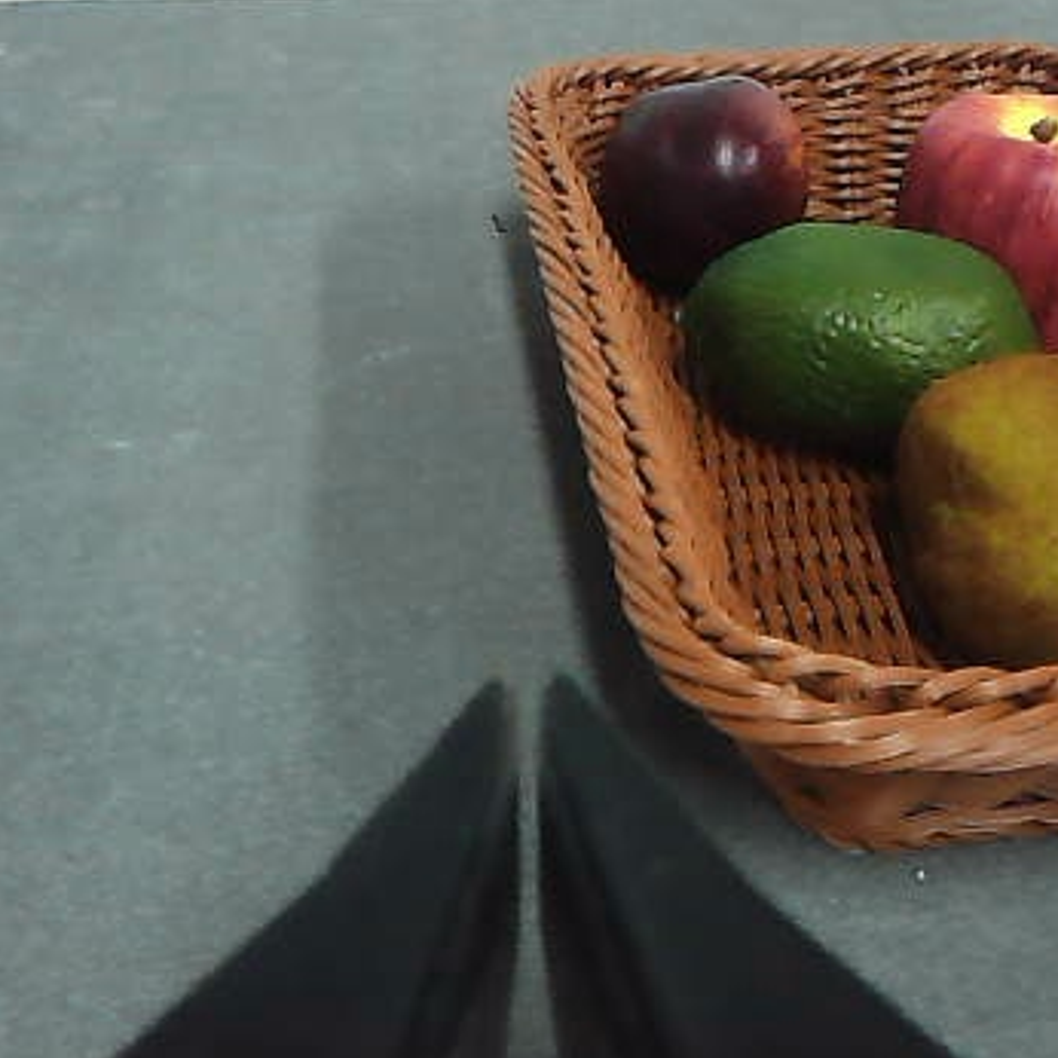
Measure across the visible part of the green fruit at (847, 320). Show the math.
Real size ≈ 6.8 cm
Endpoints: (723, 408), (961, 241)
Size in the image = √((961 - 723)² + (408 - 241)²) = 291 px
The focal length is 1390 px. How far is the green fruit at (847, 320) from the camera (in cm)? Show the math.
Depth = focal length × real size / size in the image = 1390 × 6.8 / 291 = 32.5 cm
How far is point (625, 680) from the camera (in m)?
0.294
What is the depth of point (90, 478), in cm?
35.2
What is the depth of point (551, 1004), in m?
0.231
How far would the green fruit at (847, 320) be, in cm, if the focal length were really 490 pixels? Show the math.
Depth = focal length × real size / size in the image = 490 × 6.8 / 291 = 11.5 cm
